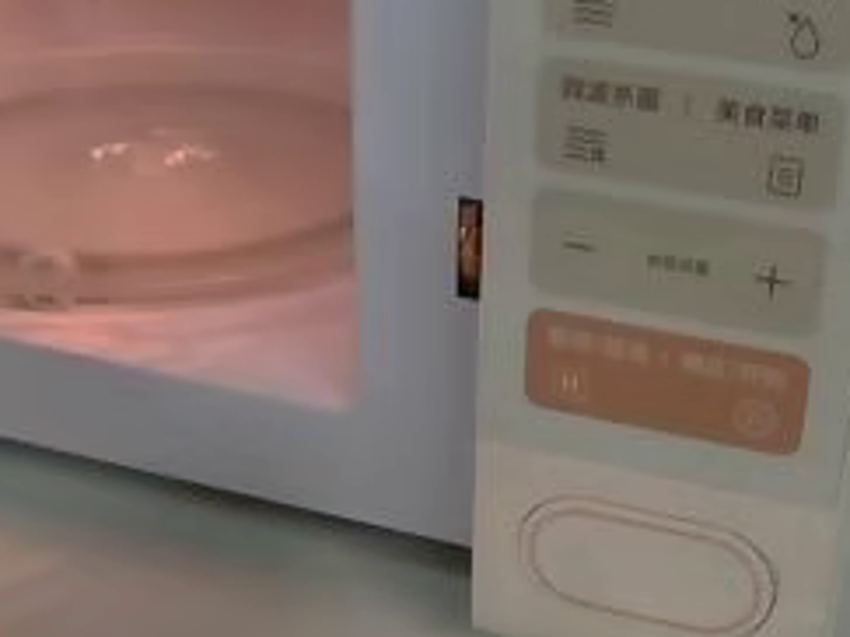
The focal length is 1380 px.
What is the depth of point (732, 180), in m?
0.260
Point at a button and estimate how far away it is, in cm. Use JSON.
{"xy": [617, 558], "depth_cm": 30.3}
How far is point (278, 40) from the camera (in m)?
0.615
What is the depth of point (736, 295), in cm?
27.0
